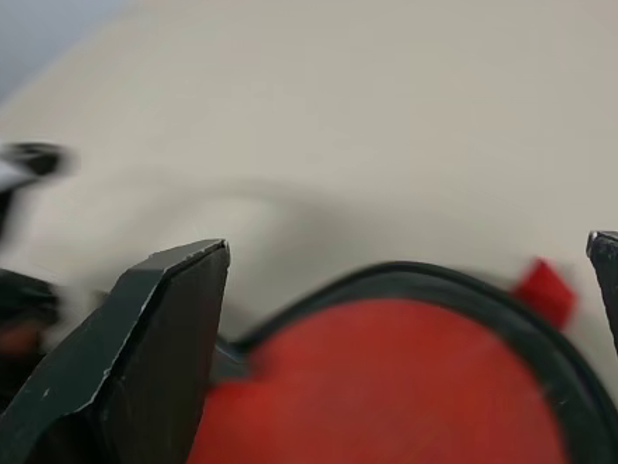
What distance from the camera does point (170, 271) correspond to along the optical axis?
0.08 m

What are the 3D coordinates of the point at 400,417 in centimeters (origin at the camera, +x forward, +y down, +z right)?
(18.0, 5.9, 2.9)

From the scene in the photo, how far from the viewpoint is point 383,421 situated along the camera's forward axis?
0.18m

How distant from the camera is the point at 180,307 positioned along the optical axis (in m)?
0.08

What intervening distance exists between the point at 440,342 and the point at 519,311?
0.03 meters

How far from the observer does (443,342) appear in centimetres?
18.6

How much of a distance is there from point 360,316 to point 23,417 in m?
0.16

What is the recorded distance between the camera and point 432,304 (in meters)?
0.20

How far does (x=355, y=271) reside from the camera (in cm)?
22.0

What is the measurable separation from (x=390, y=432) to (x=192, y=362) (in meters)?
0.11

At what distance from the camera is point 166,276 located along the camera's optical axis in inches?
3.08

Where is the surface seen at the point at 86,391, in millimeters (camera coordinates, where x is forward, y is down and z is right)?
(61, 17, -24)

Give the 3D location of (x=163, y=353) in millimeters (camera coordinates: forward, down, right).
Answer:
(74, 16, -19)

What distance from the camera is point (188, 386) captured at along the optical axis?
83 mm

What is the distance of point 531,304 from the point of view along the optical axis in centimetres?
18.2
